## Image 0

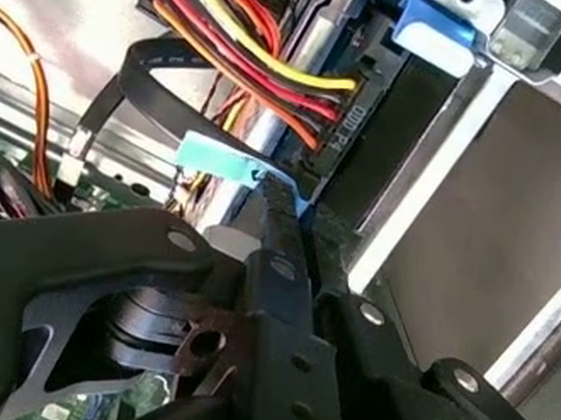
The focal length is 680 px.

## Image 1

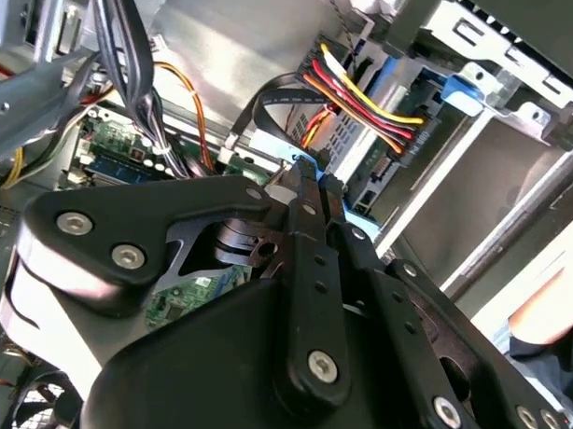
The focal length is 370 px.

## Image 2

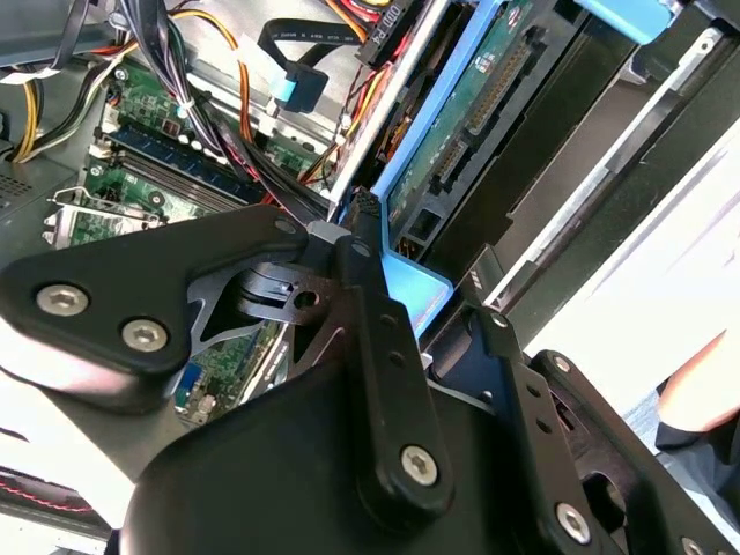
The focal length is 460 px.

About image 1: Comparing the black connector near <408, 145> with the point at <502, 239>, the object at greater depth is the point at <502, 239>.
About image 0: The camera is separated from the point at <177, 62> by 19.6 centimeters.
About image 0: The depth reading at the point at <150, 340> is 11.0 centimeters.
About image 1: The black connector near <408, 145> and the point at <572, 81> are 6.6 centimeters apart.
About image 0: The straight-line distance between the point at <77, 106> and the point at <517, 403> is 22.8 centimeters.
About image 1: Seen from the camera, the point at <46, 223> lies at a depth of 6.8 centimeters.
